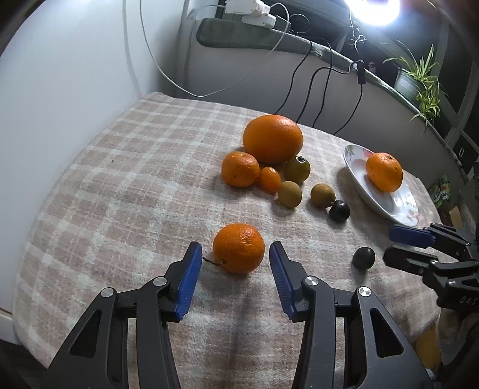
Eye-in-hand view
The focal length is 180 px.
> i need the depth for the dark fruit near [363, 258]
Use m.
0.139 m.
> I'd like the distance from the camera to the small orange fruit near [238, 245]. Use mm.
Somewhere near 115 mm.
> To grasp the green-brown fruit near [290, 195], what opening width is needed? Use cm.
roughly 2.5 cm
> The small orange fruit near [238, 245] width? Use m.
I'd say 0.035 m.
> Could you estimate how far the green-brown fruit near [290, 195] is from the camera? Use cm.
Roughly 17.7 cm.
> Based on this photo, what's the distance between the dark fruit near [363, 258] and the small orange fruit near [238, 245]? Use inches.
Around 4.9 in.
